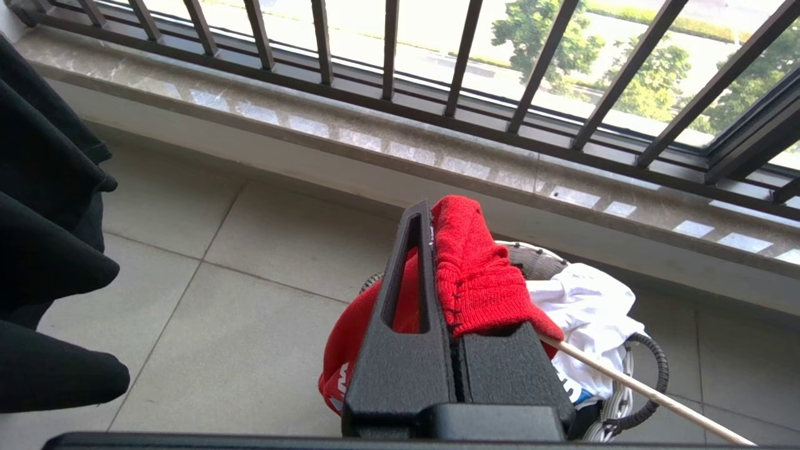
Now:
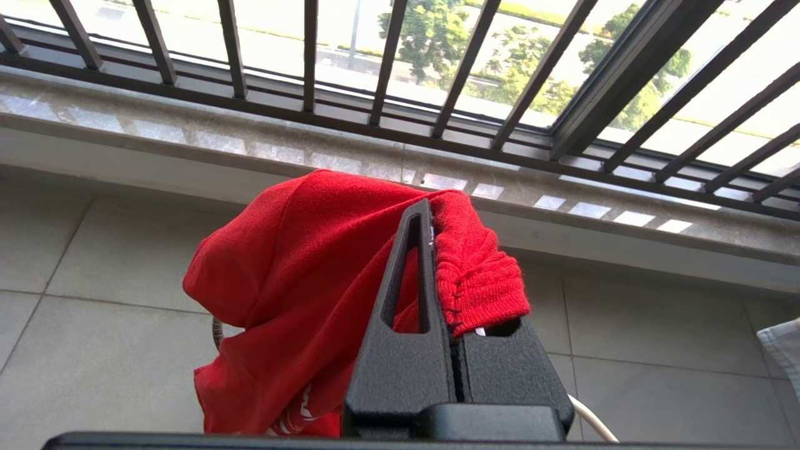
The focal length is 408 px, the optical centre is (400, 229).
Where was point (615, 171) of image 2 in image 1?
[788, 202]
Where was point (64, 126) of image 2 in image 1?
[238, 118]
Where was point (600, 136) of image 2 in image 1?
[772, 161]
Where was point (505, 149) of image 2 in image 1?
[652, 167]
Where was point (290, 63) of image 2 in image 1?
[437, 69]
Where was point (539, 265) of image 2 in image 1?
[670, 297]
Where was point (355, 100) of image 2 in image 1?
[496, 108]
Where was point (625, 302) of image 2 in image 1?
[778, 355]
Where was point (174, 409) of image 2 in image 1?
[294, 378]
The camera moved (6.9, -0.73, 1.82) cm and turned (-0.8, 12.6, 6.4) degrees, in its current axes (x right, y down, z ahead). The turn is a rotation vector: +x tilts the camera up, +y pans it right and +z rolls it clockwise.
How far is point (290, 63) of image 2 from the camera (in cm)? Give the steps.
Same point in image 1: (437, 69)
Lens distortion: small
With the camera's turn undone = (437, 69) rotated by (0.8, -12.6, -6.4) degrees = (328, 63)
Disparity in x = 328 − 290 = 38 px
Pixels from centre = 328 − 400 = -72 px
Depth = (focal length × move right − pixels from centre × move ahead) / disparity = (408 × 6.9 − (-72) × 1.82) / 38 = (2815.2 − (-131.04)) / 38 = 2946.24 / 38 = 77.5 cm
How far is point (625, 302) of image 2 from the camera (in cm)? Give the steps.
Same point in image 1: (778, 355)
Lens distortion: small
With the camera's turn undone = (778, 355) rotated by (0.8, -12.6, -6.4) degrees = (646, 298)
Disparity in x = 646 − 625 = 21 px
Pixels from centre = 646 − 400 = 246 px
Depth = (focal length × move right − pixels from centre × move ahead) / disparity = (408 × 6.9 − 246 × 1.82) / 21 = (2815.2 − 447.72) / 21 = 2367.48 / 21 = 112.7 cm
